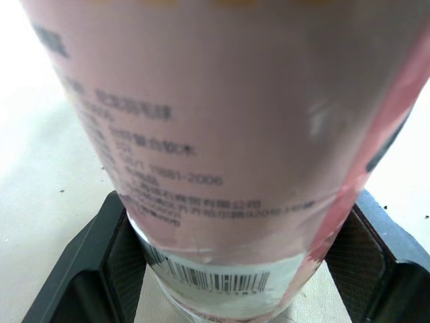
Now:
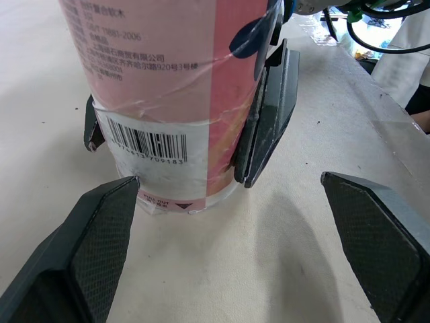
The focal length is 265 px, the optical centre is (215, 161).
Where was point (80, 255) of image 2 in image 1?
on the gripper
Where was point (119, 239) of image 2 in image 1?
on the gripper
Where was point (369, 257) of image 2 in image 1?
on the gripper
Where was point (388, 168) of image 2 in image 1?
out of view
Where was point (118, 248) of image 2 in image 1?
on the gripper
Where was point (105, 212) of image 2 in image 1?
on the gripper
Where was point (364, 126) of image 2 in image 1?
out of view
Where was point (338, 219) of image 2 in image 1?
on the gripper
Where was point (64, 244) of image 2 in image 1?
on the gripper
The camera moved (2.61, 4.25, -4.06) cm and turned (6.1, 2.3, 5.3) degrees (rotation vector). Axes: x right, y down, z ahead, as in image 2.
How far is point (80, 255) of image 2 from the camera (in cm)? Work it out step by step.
In image 1: it moves with the camera, so can't triangulate
Estimated depth ~ 6.0 cm
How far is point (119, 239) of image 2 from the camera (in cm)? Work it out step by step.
In image 1: it moves with the camera, so can't triangulate
Estimated depth ~ 8.1 cm
